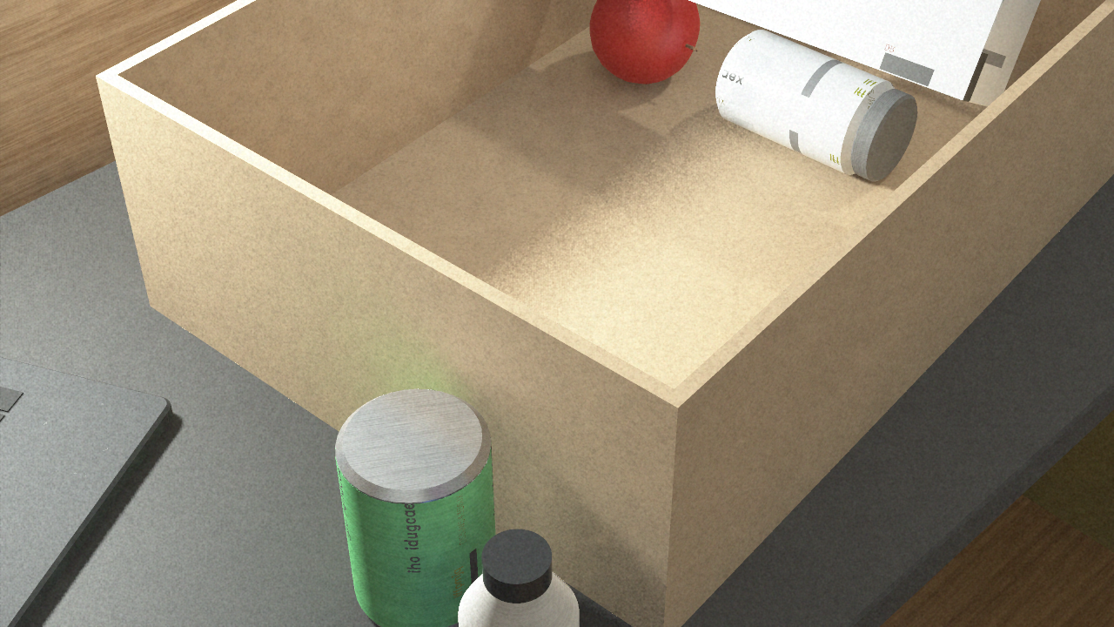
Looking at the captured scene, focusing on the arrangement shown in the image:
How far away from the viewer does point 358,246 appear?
2.576 ft

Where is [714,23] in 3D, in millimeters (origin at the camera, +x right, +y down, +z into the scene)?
(122, -224, 1223)

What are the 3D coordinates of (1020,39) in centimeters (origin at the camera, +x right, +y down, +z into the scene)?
(28.1, -16.6, 96.1)

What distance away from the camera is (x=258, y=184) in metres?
0.818

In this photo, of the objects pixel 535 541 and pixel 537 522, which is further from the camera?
pixel 537 522

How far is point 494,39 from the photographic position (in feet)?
3.715

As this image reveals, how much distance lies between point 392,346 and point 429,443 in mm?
83

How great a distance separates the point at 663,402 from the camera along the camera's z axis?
0.686 meters

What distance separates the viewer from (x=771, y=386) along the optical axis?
75.6 centimetres

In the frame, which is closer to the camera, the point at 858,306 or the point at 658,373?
the point at 858,306

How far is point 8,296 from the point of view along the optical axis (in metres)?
0.994

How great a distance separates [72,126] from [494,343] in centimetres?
52.8

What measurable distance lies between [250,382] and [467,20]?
0.316m

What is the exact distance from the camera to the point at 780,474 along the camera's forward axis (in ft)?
2.690

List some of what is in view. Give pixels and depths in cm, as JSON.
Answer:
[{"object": "jar", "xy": [815, 105], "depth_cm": 104.5}]

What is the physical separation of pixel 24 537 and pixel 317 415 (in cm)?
17.3

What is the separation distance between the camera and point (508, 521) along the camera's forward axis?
2.726 ft

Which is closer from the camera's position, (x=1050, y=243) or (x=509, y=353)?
(x=509, y=353)
